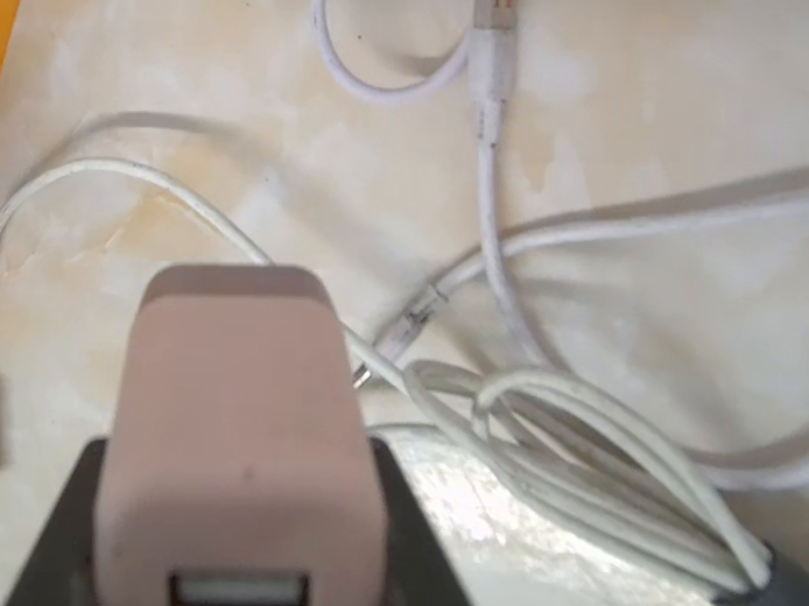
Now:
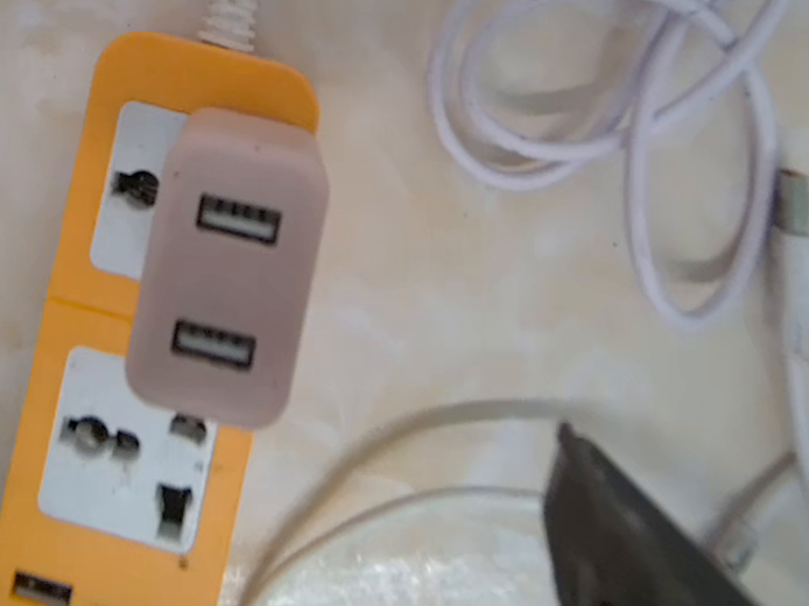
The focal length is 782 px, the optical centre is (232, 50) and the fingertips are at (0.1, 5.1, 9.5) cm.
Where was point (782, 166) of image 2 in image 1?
out of view
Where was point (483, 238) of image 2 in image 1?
[258, 24]
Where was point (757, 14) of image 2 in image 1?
out of view
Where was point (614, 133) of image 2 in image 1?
out of view
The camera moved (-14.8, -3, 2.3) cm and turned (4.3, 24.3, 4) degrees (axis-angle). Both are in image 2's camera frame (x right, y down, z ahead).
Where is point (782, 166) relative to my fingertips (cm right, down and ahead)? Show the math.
Match in image 1: out of view, so can't triangulate
Depth ≈ 18.6 cm
Right of the camera ≈ 13.1 cm
Down from the camera ≈ 2.6 cm
From the fingertips = (right, down, depth) − fingertips = (13.1, 2.6, 18.6) − (0.1, 5.1, 9.5) = (13.0, -2.5, 9.1) cm
Between the fingers? no
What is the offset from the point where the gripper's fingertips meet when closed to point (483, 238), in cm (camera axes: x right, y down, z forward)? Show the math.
Match in image 1: (258, 24)
Lens distortion: small
Without the rotation = (258, 24) rotated by (-4.3, -24.3, -4) degrees = (-90, 94)
Shift in x = -90 − 483 = -573 px
Pixels from centre = -90 − 232 = -322 px
Depth = (focal length × move right − pixels from centre × move ahead) ÷ shift = (782 × (-14.8) − (-322) × 2.3) ÷ (-573) = (-11573.6 − (-740.6)) ÷ (-573) = -10833 ÷ (-573) = 18.9 cm
Right of the camera ≈ 6.1 cm
Down from the camera ≈ 4.3 cm
From the fingertips = (right, down, depth) − fingertips = (6.1, 4.3, 18.9) − (0.1, 5.1, 9.5) = (6.0, -0.8, 9.4) cm
Between the fingers? no
